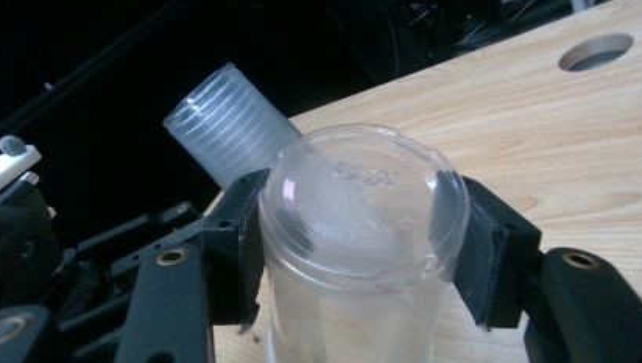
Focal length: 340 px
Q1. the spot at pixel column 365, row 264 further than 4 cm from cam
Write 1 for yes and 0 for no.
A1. 1

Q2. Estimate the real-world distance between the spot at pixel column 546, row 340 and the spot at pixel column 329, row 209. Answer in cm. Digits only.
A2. 5

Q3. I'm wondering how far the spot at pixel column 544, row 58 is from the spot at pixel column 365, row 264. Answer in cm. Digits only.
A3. 36

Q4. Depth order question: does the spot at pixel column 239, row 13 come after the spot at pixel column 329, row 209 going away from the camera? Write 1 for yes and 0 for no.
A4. 1

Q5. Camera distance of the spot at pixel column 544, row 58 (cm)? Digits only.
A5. 33

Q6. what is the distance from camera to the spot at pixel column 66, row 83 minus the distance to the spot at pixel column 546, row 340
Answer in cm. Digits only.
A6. 92

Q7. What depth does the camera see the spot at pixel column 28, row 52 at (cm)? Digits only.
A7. 94

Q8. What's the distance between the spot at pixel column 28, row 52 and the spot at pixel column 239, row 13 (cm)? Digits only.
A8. 70

